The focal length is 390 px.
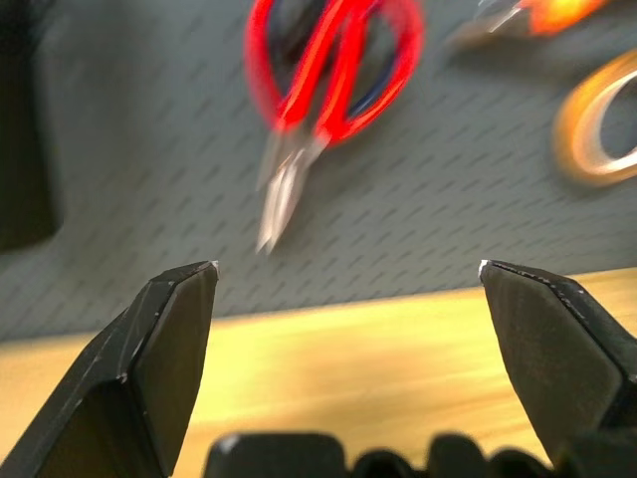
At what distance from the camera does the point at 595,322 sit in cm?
6.8

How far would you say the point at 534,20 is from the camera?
22.9 cm

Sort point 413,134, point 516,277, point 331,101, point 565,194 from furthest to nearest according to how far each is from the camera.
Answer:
1. point 565,194
2. point 413,134
3. point 331,101
4. point 516,277

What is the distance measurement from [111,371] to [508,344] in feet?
0.278

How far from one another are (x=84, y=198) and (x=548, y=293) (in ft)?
0.925

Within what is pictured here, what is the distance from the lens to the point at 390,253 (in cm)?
35.8

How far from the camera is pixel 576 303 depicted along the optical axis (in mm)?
73

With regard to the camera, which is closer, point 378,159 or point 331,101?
point 331,101

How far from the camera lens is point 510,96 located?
0.927 feet

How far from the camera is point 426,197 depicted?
32.6 centimetres

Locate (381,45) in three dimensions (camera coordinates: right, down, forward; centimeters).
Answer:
(3.9, -12.0, 23.9)

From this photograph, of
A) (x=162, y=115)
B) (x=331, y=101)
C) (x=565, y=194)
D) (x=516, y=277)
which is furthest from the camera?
(x=565, y=194)

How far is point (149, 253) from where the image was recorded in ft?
0.993

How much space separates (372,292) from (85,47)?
0.967 feet

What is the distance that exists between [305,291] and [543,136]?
0.238m

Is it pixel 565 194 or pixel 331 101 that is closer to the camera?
pixel 331 101

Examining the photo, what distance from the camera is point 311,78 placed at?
0.208 metres

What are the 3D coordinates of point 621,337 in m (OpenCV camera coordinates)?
(0.051, 0.016, 0.065)

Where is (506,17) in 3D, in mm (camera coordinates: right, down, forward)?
(112, -134, 232)

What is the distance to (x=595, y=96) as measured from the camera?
28.2 centimetres

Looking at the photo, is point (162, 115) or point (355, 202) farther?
point (355, 202)

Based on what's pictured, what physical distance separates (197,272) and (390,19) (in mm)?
206

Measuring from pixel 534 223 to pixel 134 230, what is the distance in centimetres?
35.4
